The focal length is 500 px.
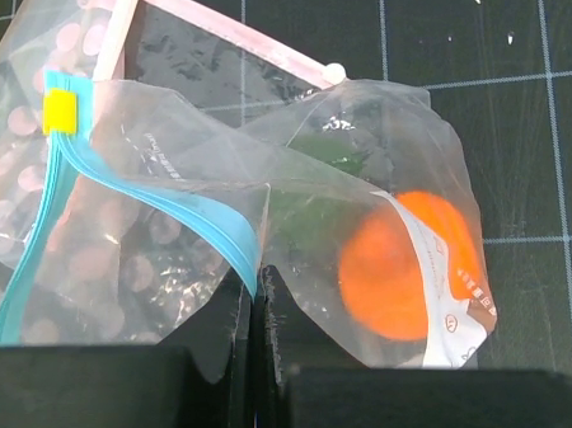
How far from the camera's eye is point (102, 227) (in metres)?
0.356

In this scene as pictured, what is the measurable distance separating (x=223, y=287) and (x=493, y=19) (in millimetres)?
314

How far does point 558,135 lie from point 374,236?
0.485 ft

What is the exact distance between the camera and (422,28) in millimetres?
354

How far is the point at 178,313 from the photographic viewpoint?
34.9 cm

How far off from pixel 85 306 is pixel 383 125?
24.8 cm

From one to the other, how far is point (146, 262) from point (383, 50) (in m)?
0.228

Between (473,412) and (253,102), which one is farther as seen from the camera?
(253,102)

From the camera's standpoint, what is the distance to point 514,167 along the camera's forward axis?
32.7 cm

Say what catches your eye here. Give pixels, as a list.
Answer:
- lime [299,220]
- teal zipper [172,201]

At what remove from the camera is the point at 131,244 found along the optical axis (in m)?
0.359

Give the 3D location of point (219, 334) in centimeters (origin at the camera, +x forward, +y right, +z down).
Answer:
(8.9, -1.2, 2.2)

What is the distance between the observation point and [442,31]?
1.151ft

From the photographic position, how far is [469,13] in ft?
1.146

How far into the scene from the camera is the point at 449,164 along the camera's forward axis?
1.081ft

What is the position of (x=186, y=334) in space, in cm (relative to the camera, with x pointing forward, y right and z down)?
(8.7, -1.8, 2.1)

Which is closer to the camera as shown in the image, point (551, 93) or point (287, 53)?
point (551, 93)

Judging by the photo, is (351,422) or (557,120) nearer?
(351,422)
